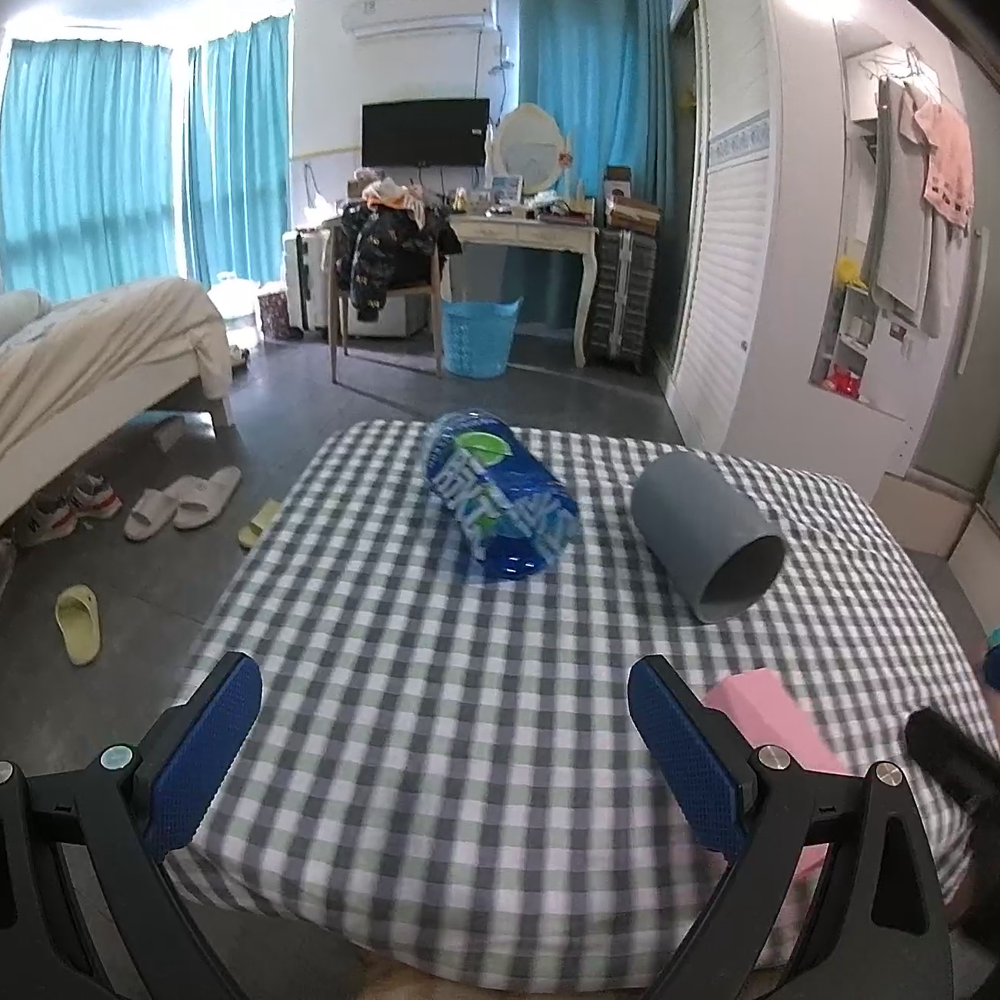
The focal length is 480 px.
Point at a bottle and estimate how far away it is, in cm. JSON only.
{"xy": [514, 511], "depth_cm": 25.5}
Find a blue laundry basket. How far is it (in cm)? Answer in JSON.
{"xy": [475, 328], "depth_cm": 186.7}
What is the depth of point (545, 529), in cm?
27.5
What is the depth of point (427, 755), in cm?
19.8
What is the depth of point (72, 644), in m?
0.78
